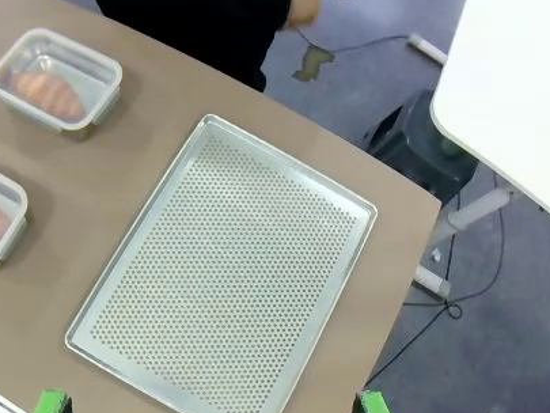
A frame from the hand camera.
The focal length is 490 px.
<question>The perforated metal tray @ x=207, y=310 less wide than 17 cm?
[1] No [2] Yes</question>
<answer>1</answer>
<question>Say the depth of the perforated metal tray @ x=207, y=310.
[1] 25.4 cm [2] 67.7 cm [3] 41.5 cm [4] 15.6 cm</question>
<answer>2</answer>
